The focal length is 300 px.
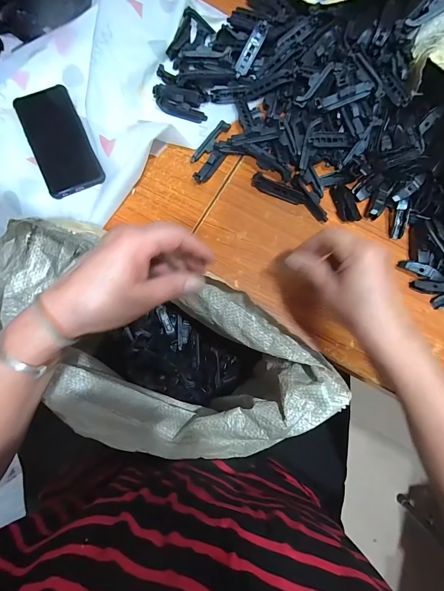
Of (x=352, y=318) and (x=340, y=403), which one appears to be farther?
(x=340, y=403)

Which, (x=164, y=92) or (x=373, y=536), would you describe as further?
(x=373, y=536)

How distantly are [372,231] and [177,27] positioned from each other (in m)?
0.418

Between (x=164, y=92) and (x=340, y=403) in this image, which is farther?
(x=164, y=92)

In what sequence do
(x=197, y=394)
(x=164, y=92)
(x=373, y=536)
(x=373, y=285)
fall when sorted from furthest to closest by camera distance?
(x=373, y=536) → (x=197, y=394) → (x=164, y=92) → (x=373, y=285)

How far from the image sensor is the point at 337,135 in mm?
383

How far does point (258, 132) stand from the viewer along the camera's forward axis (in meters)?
0.396

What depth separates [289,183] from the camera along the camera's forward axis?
41.3 cm

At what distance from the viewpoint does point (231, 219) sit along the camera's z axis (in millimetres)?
399

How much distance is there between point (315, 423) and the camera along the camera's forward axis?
13.32 inches

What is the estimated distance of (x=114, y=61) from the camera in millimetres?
396

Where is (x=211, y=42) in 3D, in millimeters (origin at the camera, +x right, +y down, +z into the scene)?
(-16, -386, 455)

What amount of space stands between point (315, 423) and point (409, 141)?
0.380 meters

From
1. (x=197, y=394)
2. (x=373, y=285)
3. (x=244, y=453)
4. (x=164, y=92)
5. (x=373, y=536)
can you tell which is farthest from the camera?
(x=373, y=536)

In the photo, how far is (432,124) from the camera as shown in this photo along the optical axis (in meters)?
0.402

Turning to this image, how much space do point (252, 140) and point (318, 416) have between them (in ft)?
1.169

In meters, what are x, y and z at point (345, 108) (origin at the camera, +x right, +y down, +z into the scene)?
(0.158, -0.241, 0.383)

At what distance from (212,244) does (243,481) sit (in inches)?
11.05

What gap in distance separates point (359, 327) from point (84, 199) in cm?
37.2

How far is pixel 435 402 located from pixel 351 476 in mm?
811

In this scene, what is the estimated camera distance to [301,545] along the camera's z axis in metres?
0.227

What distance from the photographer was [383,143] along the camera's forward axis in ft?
1.320

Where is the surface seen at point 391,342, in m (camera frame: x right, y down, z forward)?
(0.148, 0.041, 0.262)
